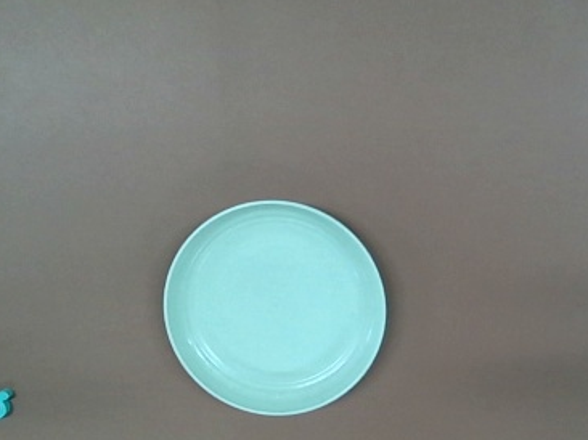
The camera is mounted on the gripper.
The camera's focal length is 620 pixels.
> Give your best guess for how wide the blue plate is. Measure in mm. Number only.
199
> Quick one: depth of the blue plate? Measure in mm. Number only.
572
